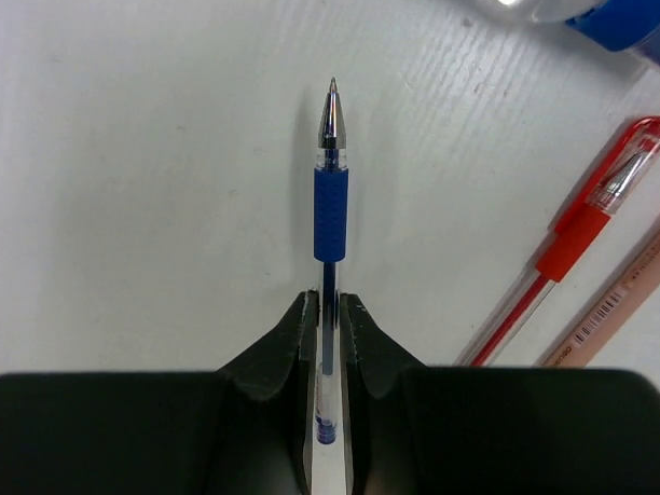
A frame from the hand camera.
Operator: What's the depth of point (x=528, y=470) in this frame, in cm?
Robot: 3.0 centimetres
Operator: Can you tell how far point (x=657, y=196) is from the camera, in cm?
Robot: 15.3 centimetres
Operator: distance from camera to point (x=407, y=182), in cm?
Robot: 14.9 centimetres
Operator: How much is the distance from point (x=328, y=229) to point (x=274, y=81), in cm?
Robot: 5.1 centimetres
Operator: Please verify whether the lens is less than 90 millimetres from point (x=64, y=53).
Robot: no
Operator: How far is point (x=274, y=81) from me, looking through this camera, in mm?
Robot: 135 millimetres
